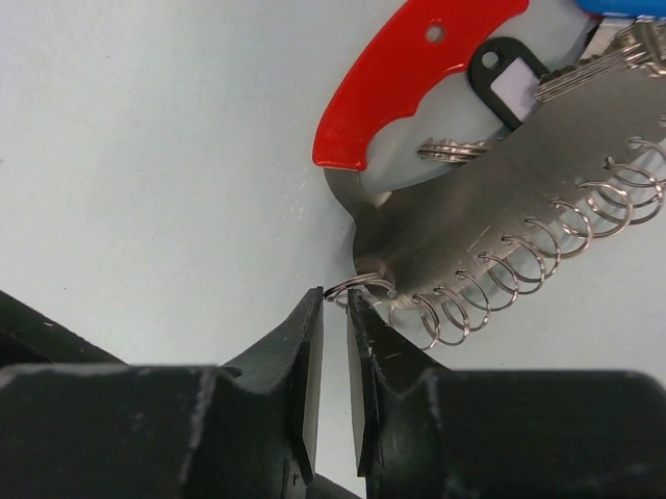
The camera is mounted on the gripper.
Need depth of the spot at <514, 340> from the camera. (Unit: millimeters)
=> 169
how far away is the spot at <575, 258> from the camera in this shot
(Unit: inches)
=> 6.2
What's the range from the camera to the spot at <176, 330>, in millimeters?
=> 186
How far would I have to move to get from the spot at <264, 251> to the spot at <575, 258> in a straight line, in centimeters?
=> 12.5
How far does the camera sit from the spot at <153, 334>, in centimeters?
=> 18.7
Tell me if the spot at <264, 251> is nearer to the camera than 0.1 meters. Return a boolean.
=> False
